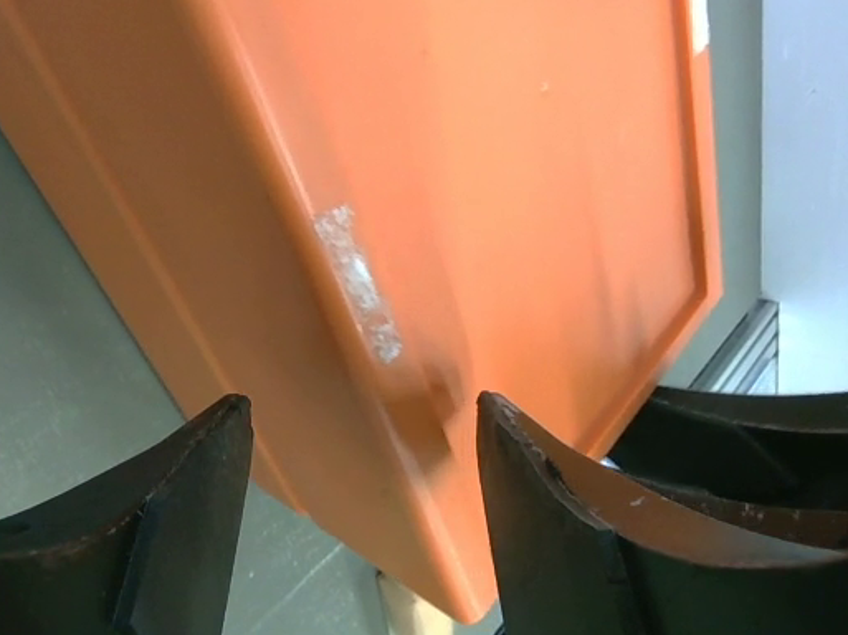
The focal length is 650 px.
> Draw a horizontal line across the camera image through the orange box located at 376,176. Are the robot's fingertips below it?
yes
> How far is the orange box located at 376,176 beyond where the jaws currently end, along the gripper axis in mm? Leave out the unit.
20
